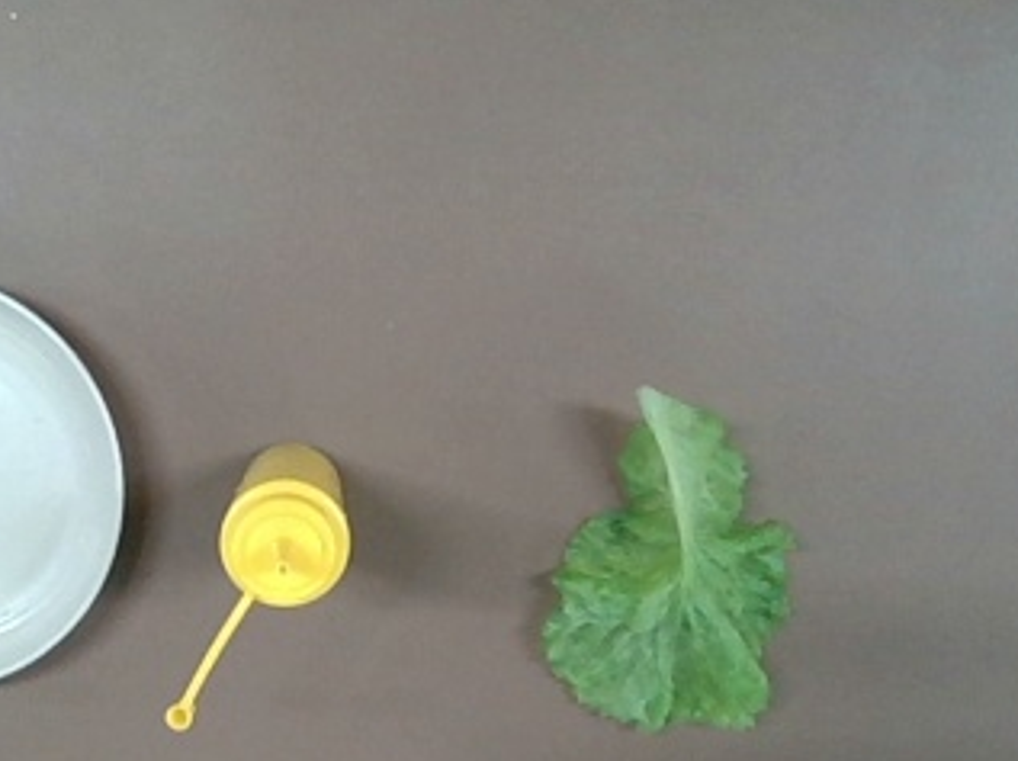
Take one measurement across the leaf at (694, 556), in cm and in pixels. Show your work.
Actual size ≈ 14.0 cm
Opposite edges: (626, 725), (737, 454)
Size in the image = √((737 − 626)² + (725 − 454)²) = 293 px
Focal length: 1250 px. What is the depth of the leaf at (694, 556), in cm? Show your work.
Distance from the camera = focal length × actual size ÷ size in the image = 1250 × 14.0 ÷ 293 = 59.7 cm
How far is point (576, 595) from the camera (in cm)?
58.7
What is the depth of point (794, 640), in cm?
60.2
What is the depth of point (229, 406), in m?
0.592
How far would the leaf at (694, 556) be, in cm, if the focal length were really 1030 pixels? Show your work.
Distance from the camera = focal length × actual size ÷ size in the image = 1030 × 14.0 ÷ 293 = 49.2 cm
